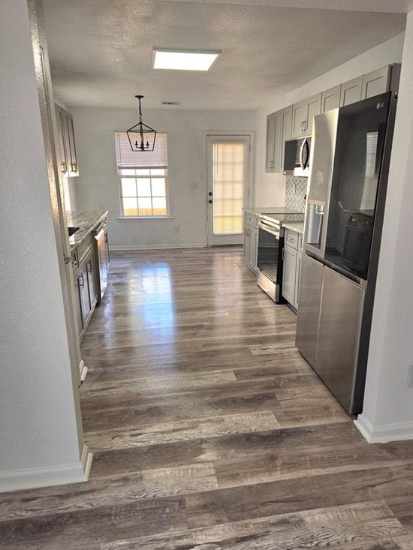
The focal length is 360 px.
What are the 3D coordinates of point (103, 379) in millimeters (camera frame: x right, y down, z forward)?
(-758, 766, 2679)

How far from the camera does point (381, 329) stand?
6.34ft

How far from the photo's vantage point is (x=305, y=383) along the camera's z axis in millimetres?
2604

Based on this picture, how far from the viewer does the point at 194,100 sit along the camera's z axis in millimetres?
5532

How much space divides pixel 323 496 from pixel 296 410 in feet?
2.08

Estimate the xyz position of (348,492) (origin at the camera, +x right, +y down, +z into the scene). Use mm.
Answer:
(672, 1033, 1725)

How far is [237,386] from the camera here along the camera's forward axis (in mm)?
2579

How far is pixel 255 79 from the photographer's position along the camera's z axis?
425 cm

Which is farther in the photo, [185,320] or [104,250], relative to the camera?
[104,250]

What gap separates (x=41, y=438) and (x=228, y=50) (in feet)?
10.6

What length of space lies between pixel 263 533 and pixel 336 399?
1.09 metres

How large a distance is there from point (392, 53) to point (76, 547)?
3803 mm

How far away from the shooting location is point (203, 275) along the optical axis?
5.34 meters

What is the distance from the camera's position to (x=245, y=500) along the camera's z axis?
1.69 metres

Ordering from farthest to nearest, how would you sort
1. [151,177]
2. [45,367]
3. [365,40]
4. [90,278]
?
[151,177]
[90,278]
[365,40]
[45,367]

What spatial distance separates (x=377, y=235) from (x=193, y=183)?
208 inches

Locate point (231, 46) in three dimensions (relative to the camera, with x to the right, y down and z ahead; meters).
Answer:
(0.21, -1.91, 3.04)

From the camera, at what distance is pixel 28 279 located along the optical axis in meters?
1.55

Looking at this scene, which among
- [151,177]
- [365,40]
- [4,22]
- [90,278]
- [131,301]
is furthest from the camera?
[151,177]

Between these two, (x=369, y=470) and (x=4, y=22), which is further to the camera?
(x=369, y=470)

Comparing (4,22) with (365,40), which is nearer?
(4,22)

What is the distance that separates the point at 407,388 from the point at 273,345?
49.8 inches

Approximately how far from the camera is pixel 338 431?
212cm
